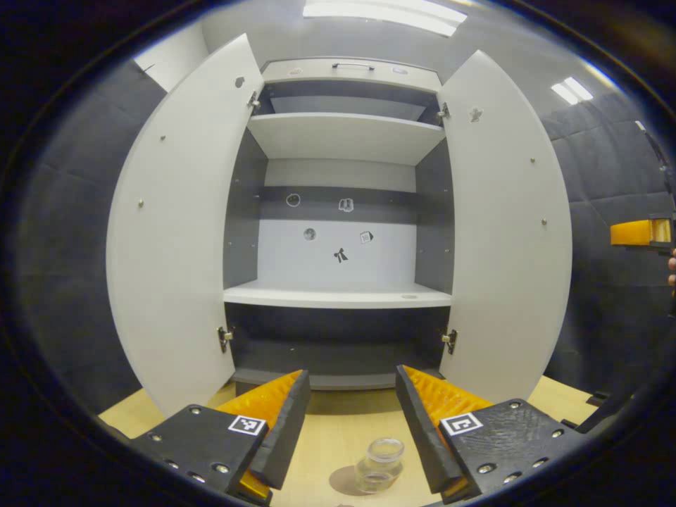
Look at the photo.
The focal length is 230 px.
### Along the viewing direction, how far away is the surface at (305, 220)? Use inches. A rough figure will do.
Maybe 28 in.

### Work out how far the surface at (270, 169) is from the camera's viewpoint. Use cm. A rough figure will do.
Somewhere near 70 cm.

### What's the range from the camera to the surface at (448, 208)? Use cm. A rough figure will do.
It's 49 cm away.

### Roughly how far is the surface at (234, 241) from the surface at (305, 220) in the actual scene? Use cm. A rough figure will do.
About 27 cm, straight-line.

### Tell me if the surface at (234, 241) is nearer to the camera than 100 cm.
Yes.

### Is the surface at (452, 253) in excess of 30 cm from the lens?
Yes.

